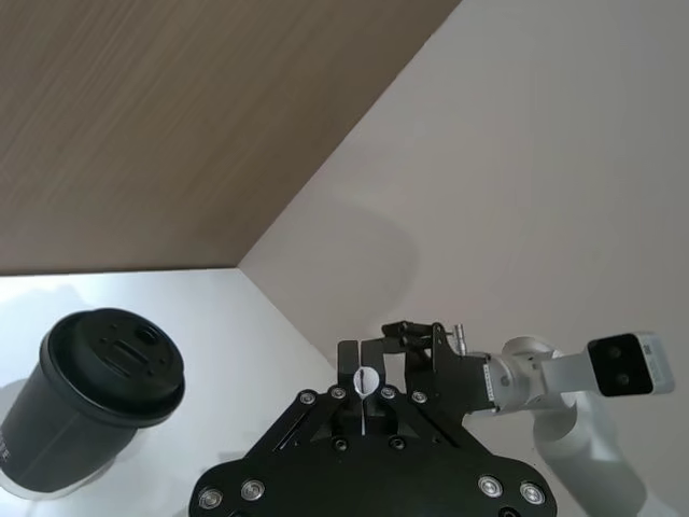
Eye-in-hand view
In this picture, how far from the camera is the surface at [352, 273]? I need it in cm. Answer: 75.0 centimetres.
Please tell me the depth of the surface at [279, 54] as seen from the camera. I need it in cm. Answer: 44.4 centimetres.
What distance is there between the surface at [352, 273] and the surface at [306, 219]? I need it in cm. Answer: 12.8 centimetres.
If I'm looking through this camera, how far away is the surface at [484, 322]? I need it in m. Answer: 0.681 metres.
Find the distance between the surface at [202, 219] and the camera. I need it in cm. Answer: 60.7 centimetres.
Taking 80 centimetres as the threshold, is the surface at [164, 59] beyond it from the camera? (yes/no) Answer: No.
